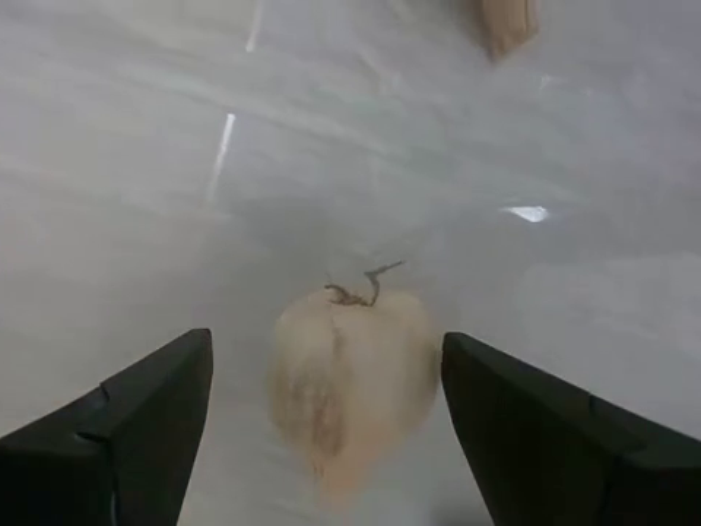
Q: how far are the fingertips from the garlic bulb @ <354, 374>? 10 mm
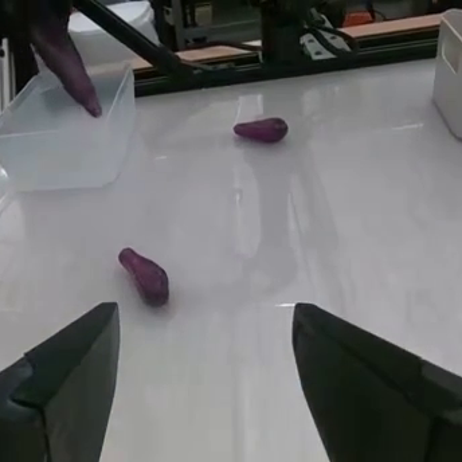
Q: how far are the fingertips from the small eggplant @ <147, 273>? 191 mm
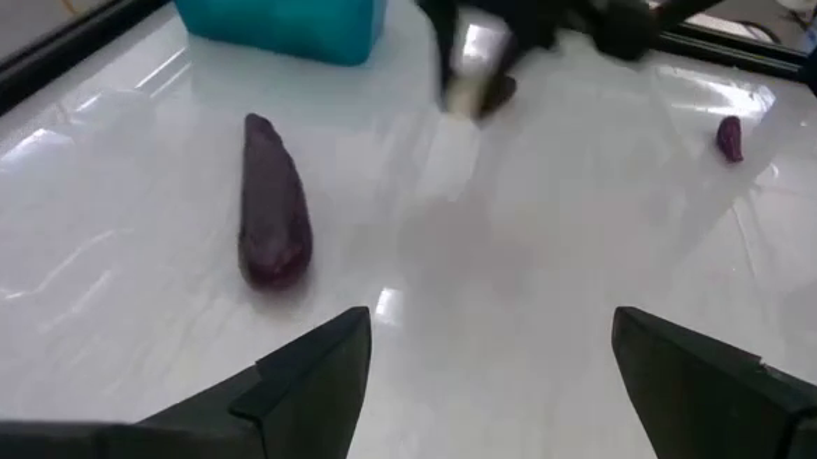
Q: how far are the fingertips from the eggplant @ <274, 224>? 183 mm
